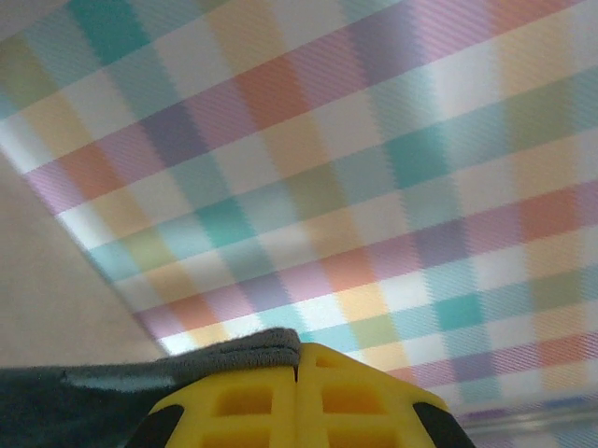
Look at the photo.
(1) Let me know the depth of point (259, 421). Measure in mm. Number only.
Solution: 59
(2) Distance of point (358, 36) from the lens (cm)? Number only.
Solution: 49.6
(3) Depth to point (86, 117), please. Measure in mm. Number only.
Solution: 591
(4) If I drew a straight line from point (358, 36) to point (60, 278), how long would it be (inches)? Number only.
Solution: 24.8
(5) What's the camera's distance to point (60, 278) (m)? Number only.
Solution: 0.645
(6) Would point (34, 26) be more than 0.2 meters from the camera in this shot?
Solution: yes
